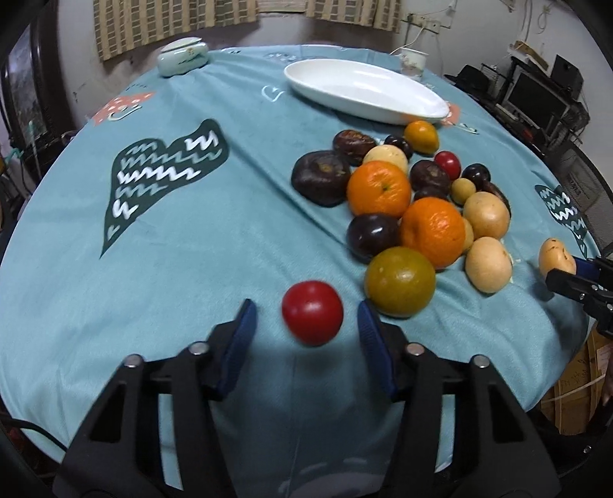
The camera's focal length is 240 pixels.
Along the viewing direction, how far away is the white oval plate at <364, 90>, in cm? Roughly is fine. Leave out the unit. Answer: 32
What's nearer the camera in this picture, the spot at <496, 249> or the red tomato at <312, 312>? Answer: red tomato at <312, 312>
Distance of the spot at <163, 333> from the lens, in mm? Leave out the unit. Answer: 107
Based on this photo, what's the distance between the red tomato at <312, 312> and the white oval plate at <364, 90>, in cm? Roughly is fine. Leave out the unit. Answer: 37
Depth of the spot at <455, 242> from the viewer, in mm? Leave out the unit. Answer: 120
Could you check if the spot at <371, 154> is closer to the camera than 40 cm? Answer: Yes
